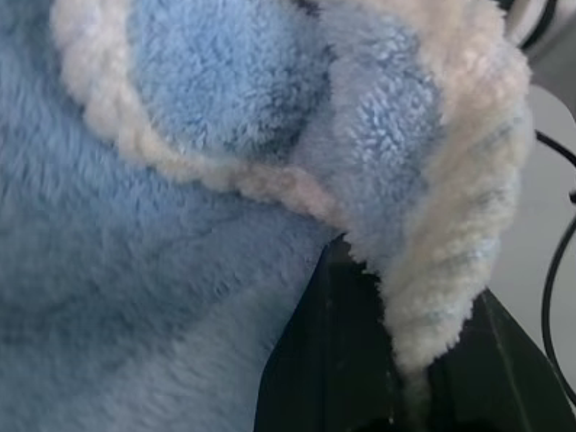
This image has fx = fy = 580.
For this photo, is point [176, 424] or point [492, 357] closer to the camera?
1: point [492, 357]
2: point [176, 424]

1

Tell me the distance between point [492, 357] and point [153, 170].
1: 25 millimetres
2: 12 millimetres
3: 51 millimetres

3

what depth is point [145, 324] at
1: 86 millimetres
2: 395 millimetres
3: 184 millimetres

1

